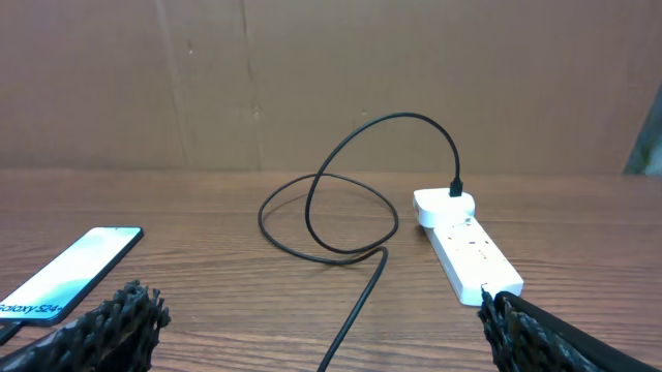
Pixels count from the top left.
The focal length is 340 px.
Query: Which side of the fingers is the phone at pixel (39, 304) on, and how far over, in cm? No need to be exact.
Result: 29 centimetres left
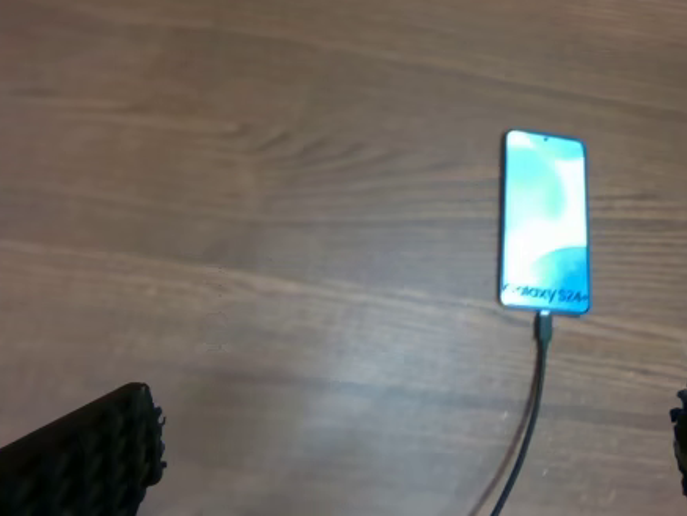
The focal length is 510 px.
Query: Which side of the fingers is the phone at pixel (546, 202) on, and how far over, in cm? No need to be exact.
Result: 12 centimetres right
